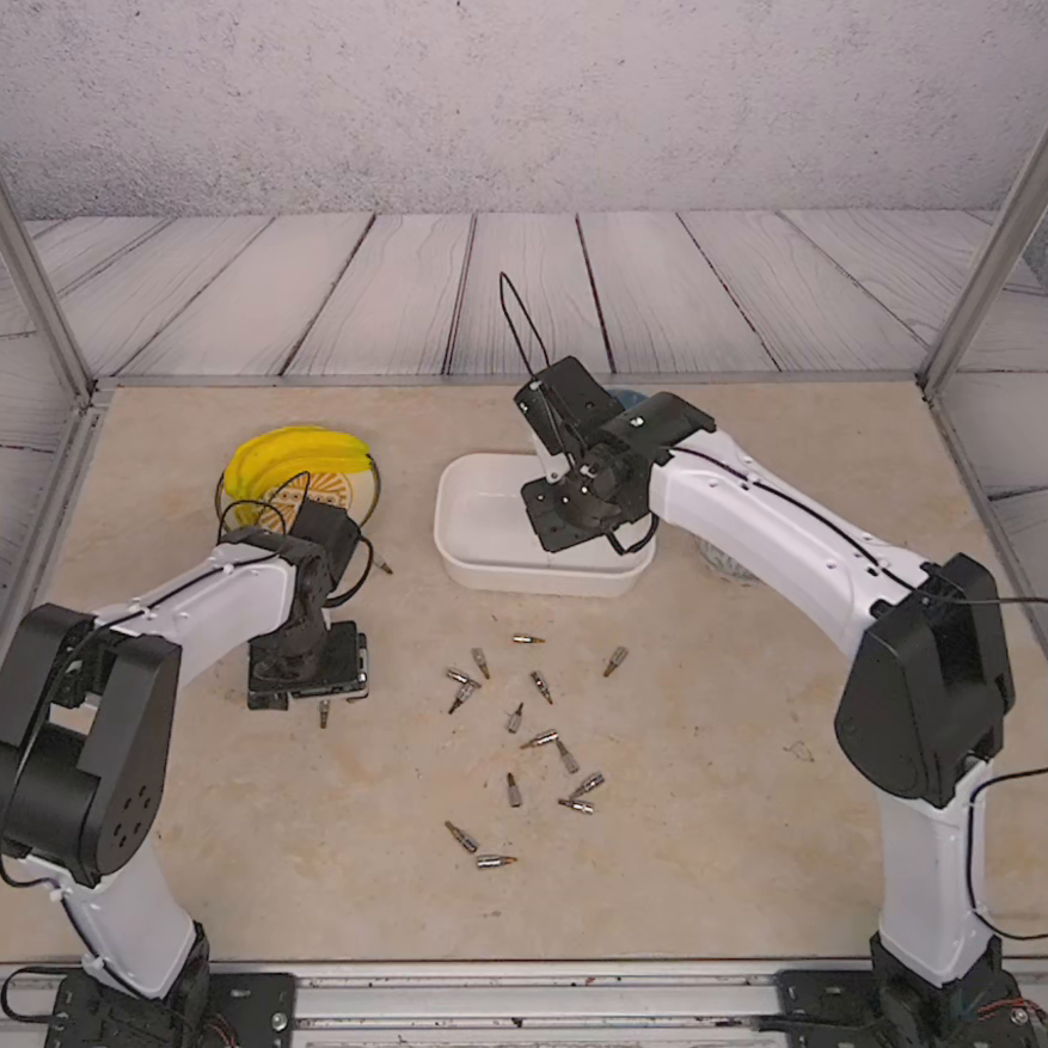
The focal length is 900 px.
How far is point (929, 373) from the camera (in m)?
1.244
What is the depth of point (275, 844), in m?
0.844
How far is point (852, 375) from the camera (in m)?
1.264
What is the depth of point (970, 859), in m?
0.590
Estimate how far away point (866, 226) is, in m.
1.096
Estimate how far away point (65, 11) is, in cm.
89.5
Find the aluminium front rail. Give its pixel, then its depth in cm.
(357, 1021), 75.7 cm
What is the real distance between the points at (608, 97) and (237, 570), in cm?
65.2
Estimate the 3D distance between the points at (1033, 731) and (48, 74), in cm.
121.5
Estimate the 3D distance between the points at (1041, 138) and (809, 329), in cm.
33.5
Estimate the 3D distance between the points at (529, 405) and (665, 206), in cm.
45.9
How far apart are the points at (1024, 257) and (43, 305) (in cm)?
120.5
